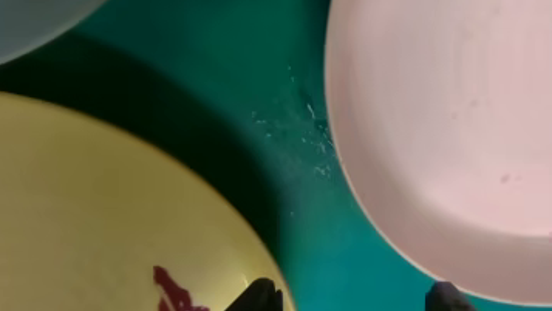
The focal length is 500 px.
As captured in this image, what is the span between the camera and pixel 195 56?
144mm

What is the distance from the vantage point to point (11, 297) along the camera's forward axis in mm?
177

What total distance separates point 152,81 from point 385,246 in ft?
0.322

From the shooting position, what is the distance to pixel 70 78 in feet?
0.481

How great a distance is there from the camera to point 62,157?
0.480ft

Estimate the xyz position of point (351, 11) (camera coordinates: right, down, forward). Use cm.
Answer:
(2.0, -3.8, 12.9)

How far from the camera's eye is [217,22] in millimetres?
139

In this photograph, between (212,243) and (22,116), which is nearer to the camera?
(22,116)

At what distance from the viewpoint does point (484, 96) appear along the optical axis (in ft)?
0.481

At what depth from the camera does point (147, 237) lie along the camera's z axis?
0.166m

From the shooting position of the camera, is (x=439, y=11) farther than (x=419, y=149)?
No

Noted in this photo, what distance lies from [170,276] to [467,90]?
112 millimetres

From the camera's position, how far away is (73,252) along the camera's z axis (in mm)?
169

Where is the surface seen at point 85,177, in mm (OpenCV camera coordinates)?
(-53, 6, 152)

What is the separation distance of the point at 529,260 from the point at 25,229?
6.61 inches

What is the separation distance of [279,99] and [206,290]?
0.070 metres

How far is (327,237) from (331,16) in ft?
0.273

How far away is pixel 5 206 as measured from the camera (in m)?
0.160

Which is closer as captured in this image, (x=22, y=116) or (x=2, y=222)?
(x=22, y=116)

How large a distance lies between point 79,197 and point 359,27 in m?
0.095

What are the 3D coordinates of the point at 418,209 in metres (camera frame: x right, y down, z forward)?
(0.047, 0.018, 0.163)
